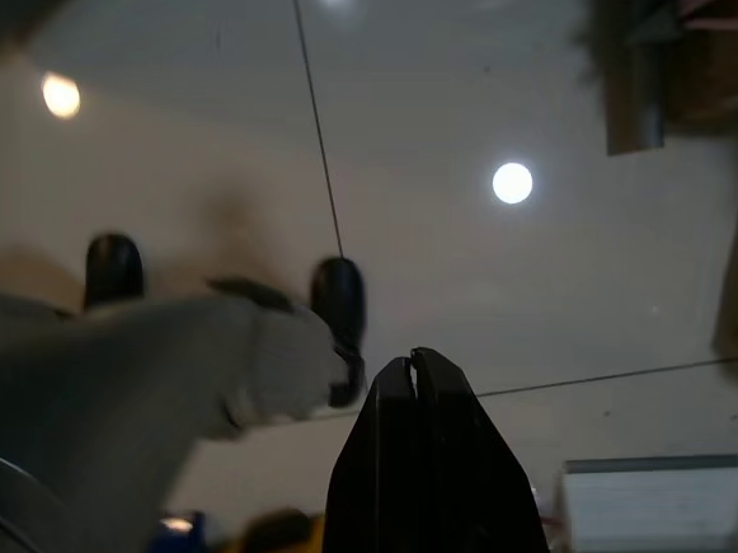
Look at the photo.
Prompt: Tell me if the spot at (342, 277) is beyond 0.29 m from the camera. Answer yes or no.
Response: yes

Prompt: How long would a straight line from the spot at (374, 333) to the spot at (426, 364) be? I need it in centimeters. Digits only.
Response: 56

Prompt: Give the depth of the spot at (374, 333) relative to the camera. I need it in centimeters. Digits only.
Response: 65

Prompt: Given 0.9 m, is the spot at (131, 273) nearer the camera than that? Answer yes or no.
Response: yes

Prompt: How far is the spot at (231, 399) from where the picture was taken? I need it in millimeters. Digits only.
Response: 302

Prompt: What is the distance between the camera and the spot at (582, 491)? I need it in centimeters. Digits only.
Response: 66

